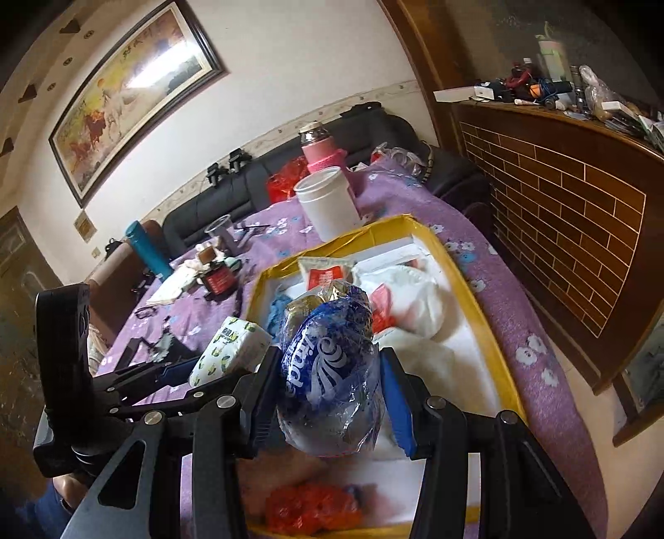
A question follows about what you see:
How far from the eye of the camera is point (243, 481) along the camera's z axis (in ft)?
0.501

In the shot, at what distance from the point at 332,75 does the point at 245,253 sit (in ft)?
4.923

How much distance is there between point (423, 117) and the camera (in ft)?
4.545

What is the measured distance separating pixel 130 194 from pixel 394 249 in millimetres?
2304

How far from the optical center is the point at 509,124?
55.8 centimetres

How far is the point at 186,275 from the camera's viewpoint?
637 mm

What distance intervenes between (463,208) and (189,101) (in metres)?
1.862

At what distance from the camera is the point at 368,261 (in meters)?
0.336

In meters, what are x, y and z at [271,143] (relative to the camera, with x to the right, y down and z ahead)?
(-0.385, -0.974, 1.518)

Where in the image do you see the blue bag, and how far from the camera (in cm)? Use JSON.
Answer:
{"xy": [332, 373], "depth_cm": 10.0}

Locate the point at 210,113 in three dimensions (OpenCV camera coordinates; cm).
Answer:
(-81.6, -119.9, 133.4)

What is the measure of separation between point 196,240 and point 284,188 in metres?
0.837

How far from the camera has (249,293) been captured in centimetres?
40.9

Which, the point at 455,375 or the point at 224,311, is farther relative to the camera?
the point at 224,311

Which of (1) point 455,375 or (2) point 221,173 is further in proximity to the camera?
(2) point 221,173

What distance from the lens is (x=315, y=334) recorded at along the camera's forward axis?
0.344 ft

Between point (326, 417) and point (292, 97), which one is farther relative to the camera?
point (292, 97)

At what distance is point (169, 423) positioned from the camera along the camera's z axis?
0.206 feet
